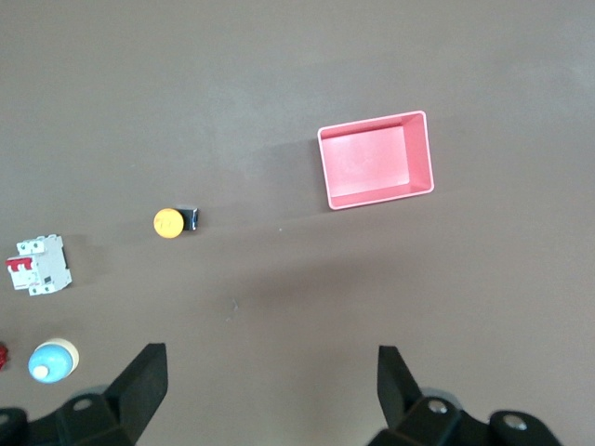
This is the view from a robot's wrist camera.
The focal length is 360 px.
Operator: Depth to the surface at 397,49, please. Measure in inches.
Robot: The surface at 397,49 appears at a camera distance of 20 inches.
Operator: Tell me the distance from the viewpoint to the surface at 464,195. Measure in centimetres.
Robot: The camera sees the surface at 464,195 at a depth of 56 centimetres.
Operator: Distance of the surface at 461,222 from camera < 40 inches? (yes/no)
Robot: Yes
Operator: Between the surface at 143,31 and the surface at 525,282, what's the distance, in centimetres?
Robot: The direct distance between the surface at 143,31 and the surface at 525,282 works out to 70 centimetres.
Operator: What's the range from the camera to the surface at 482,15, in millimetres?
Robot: In this image, the depth of the surface at 482,15 is roughly 516 millimetres.
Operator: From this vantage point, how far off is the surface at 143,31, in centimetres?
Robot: Relative to the camera, the surface at 143,31 sits at a depth of 50 centimetres.
